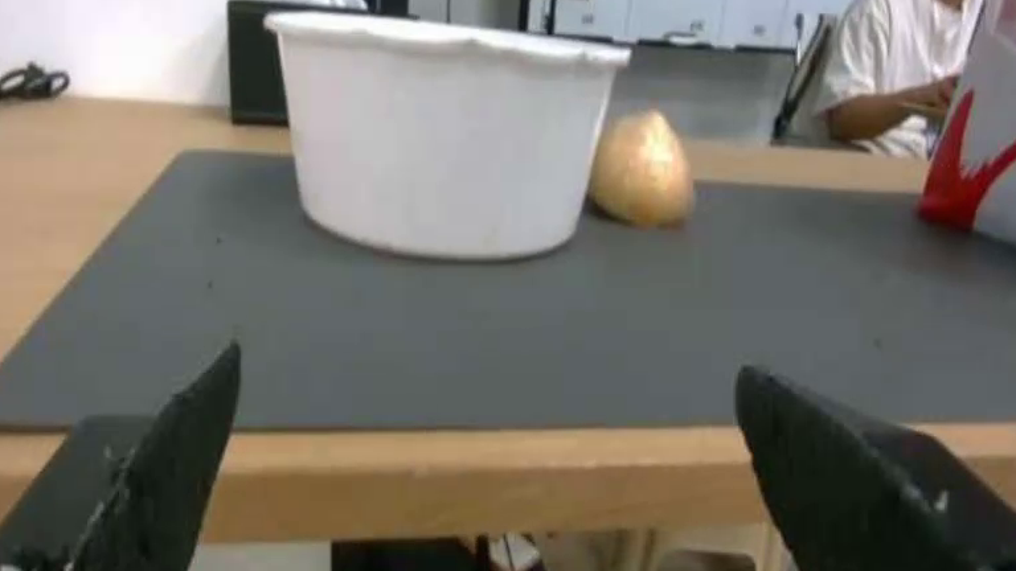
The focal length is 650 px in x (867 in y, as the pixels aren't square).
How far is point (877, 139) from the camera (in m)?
1.844
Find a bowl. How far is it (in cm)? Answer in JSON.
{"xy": [446, 139], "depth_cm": 34.3}
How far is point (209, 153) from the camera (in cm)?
54.9
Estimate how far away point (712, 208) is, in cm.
55.2
